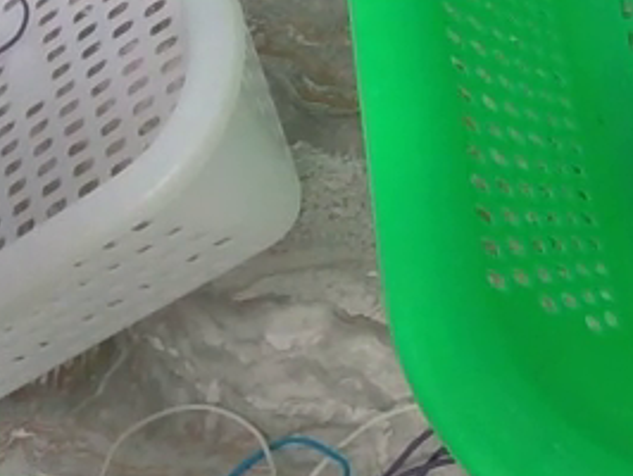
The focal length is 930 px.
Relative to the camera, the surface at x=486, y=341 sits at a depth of 17.1 cm.
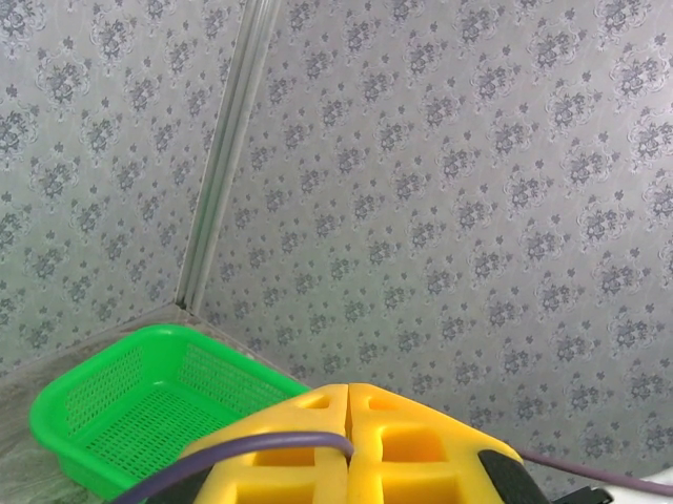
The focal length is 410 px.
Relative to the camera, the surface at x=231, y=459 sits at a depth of 6.2 cm.
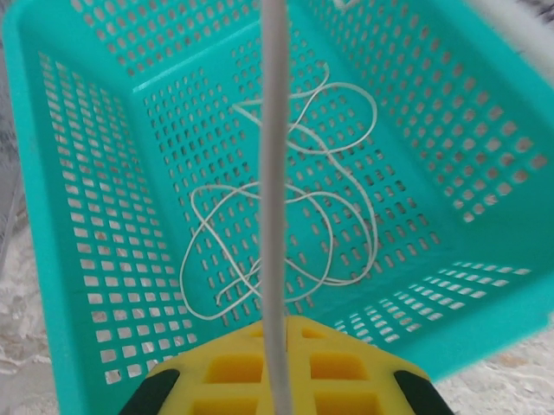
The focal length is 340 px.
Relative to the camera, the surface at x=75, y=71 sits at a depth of 28.6 cm.
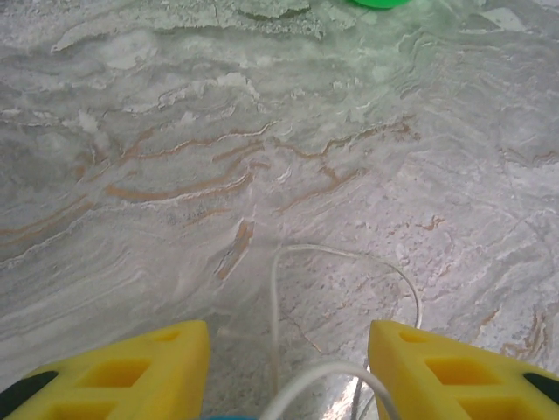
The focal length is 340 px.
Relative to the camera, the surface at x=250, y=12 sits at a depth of 16.2 cm.
